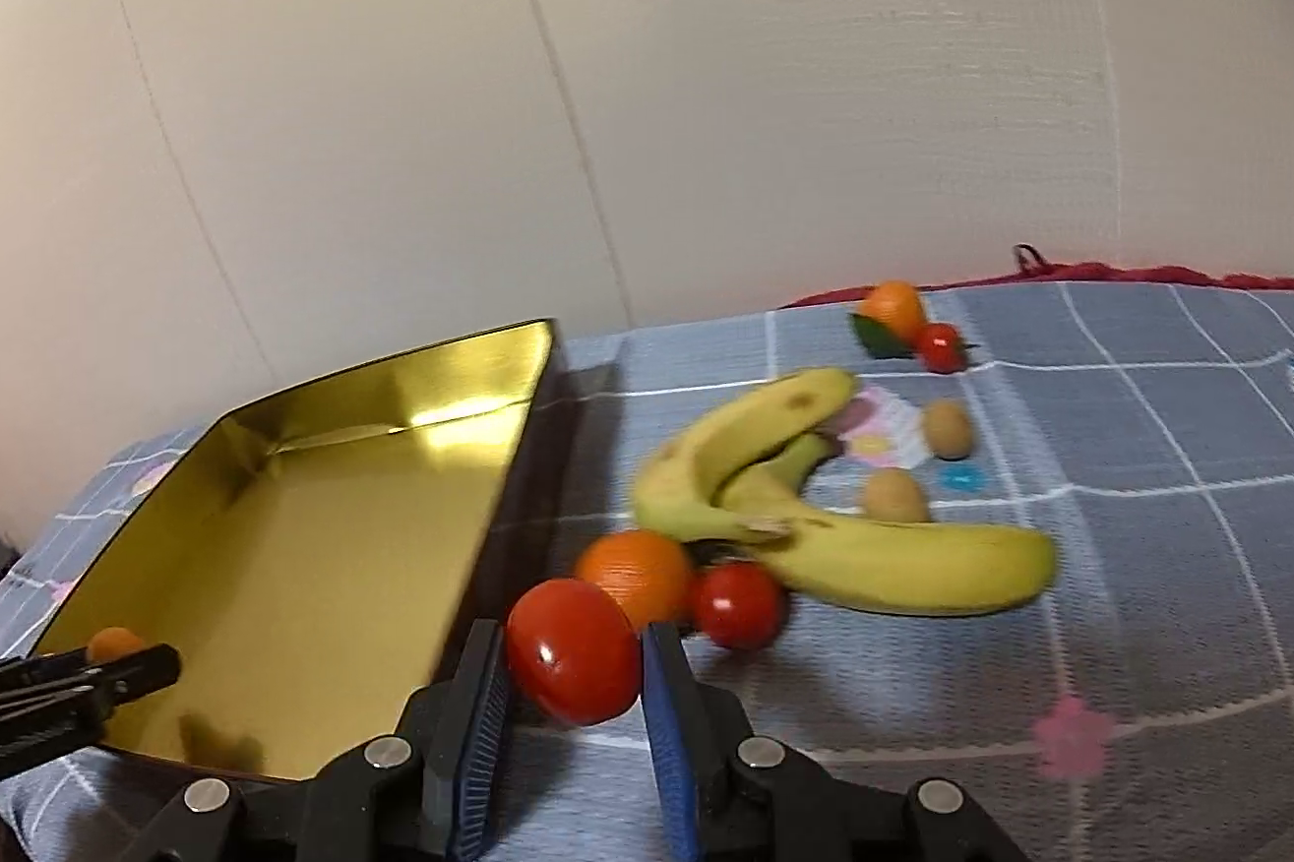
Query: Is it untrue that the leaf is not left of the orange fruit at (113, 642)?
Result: no
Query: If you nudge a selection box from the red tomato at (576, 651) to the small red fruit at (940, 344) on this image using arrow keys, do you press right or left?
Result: right
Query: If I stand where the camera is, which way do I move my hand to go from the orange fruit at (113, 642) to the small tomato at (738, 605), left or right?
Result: right
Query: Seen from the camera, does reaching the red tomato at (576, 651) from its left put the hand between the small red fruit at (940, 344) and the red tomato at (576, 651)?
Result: no
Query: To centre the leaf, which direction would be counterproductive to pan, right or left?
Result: left
